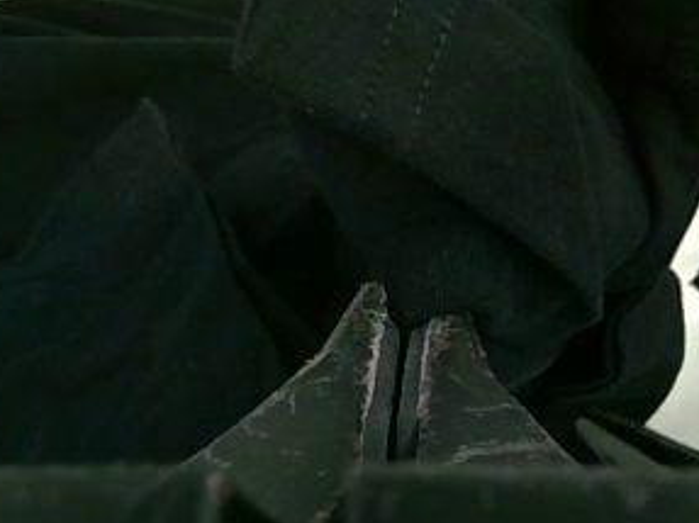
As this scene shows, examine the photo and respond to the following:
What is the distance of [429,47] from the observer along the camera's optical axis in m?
0.131

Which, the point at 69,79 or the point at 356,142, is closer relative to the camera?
the point at 356,142

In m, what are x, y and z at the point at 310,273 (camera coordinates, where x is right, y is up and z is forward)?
(-0.013, -0.004, 0.334)

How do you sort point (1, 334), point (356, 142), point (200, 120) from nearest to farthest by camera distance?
point (356, 142) < point (1, 334) < point (200, 120)

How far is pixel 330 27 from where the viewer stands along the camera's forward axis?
12.4 cm

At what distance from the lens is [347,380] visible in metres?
0.105

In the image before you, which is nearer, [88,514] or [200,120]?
[88,514]

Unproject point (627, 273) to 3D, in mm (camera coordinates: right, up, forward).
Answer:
(50, -2, 169)

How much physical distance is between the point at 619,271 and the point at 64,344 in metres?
0.209

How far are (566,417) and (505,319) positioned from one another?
0.415 feet

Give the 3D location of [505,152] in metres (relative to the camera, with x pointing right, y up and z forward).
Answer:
(0.023, 0.016, 0.137)

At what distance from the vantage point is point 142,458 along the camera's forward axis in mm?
314

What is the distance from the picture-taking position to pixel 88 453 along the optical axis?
31.5cm

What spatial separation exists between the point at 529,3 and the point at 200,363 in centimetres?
19.0

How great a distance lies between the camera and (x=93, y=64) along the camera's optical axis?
34.0cm

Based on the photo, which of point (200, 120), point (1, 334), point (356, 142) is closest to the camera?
point (356, 142)

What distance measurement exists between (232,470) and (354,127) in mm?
59

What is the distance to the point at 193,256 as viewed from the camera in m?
0.325

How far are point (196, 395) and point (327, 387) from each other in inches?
8.69

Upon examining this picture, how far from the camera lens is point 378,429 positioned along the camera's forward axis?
0.105 m

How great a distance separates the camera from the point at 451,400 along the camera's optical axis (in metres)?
0.097

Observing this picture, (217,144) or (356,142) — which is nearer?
(356,142)

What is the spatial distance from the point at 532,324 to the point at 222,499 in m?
0.110
